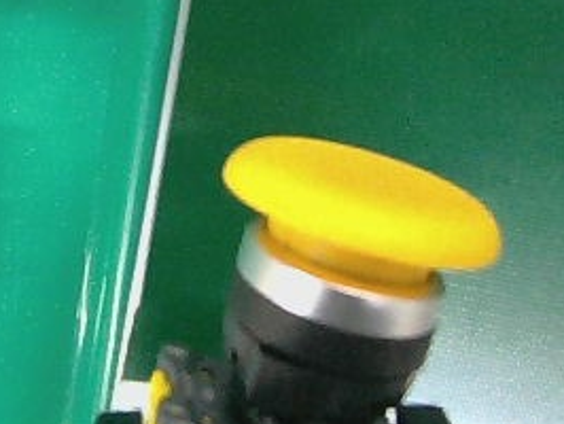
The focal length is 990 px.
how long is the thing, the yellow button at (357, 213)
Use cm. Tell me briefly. 4.1 cm or so.
